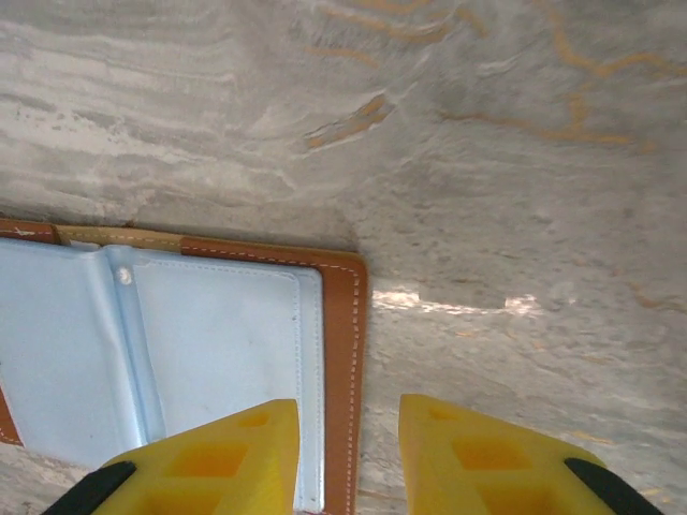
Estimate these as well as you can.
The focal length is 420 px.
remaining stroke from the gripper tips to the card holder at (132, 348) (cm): 4
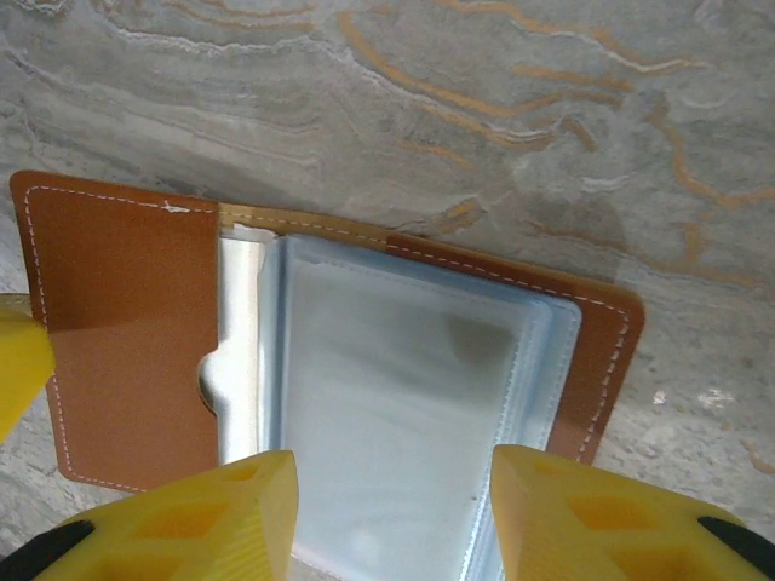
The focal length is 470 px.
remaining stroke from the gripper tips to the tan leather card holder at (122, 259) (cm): 5
